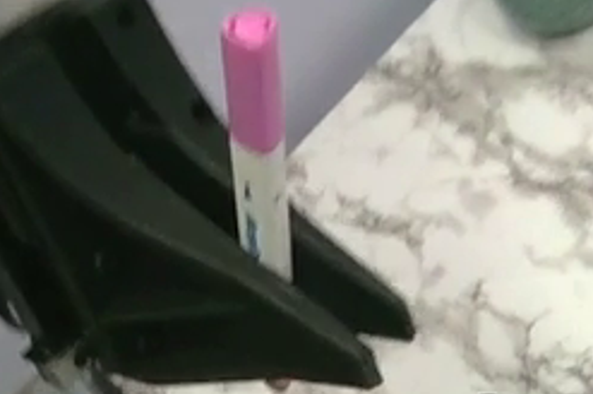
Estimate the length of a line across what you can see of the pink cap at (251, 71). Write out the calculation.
Physical size: about 3.1 cm
Edge pixels: (247, 10), (258, 152)
Apparent size = sqrt((258 - 247)^2 + (152 - 10)^2) = 142 px
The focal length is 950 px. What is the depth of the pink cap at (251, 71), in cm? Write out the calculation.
Distance from the camera = focal length * physical size / apparent size = 950 * 3.1 / 142 = 20.7 cm
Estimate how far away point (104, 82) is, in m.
0.250
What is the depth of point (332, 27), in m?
0.823
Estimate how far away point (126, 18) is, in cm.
25.2
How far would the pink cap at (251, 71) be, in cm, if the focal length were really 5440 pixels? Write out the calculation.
Distance from the camera = focal length * physical size / apparent size = 5440 * 3.1 / 142 = 118.8 cm
